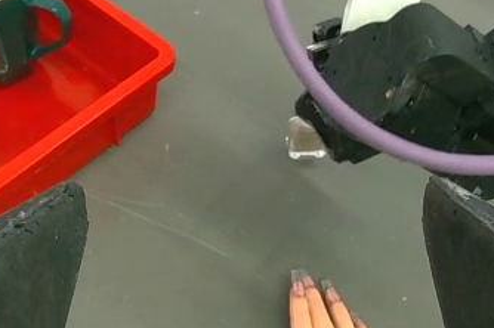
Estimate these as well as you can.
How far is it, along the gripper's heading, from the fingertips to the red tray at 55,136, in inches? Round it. That'd be 7 inches.
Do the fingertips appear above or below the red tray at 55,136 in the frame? In the frame, the fingertips are below the red tray at 55,136.
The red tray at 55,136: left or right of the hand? Left.
